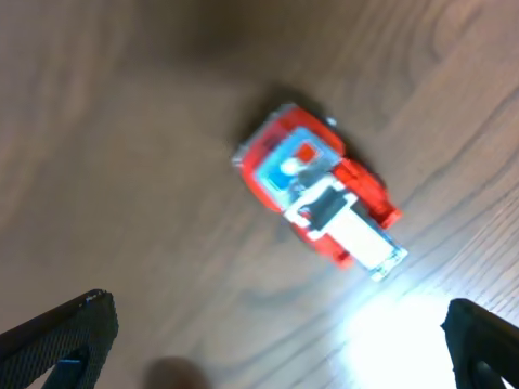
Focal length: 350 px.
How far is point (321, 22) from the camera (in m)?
0.237
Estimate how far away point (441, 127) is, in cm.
23.7
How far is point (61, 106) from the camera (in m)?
0.264
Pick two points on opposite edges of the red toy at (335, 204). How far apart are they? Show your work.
Real size ≈ 11.4 cm
Endpoints: (259, 129), (395, 264)
Size in pixels = √((395 - 259)² + (264 - 129)²) = 192 px
